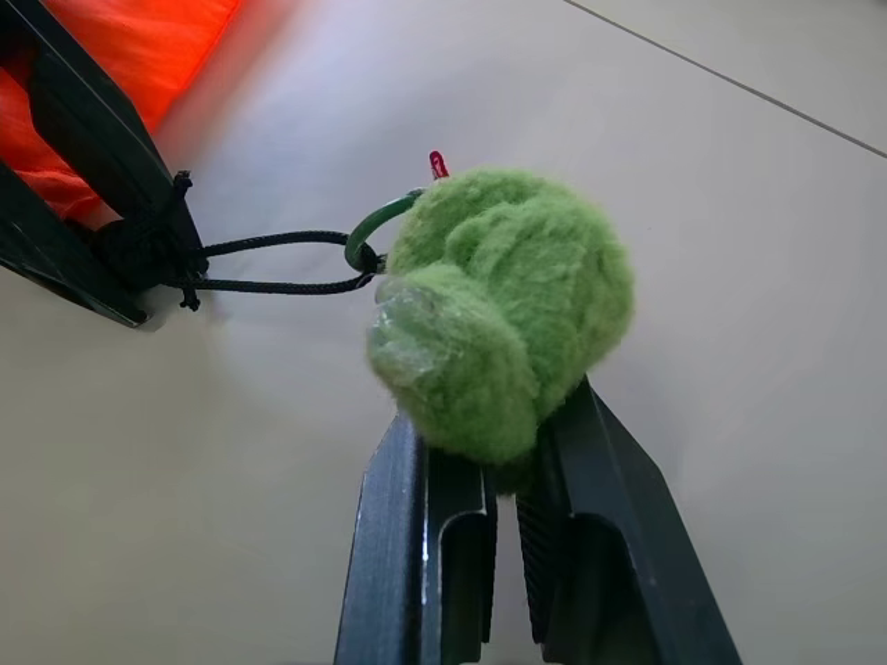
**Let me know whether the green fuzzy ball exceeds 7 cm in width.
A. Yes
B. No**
B

